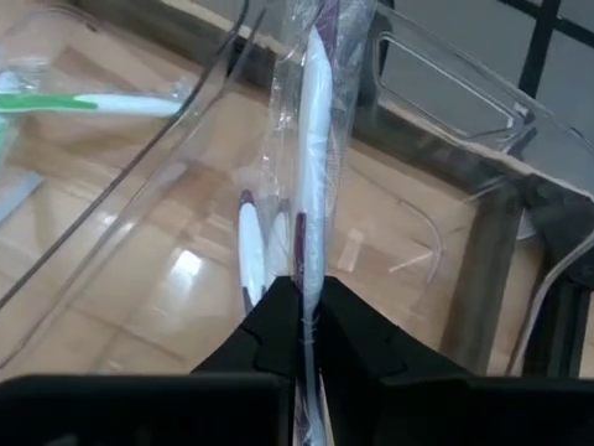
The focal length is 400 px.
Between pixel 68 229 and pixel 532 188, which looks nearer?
pixel 68 229

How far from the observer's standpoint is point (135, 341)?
0.708 feet

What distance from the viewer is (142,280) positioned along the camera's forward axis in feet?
0.739

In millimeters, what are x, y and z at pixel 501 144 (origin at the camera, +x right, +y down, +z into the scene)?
(137, -53, 281)

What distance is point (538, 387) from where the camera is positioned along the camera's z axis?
0.037m

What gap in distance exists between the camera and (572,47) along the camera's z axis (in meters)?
1.617

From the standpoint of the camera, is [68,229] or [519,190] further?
[519,190]

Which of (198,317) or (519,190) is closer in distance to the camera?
(198,317)

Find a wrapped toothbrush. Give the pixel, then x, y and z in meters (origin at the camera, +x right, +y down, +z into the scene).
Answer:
[313,112], at (0.004, -0.029, 0.106)

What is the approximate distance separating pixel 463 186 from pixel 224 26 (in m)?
0.197

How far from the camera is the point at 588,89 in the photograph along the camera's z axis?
1576 mm

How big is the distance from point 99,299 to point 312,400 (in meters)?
0.166

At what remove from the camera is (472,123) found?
27.9cm

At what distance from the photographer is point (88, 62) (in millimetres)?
252

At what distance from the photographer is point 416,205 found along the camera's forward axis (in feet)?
0.914

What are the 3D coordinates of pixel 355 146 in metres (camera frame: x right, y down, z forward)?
(0.040, -0.052, 0.280)

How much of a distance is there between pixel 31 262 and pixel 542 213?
316mm

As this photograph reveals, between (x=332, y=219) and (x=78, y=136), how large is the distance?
0.544ft
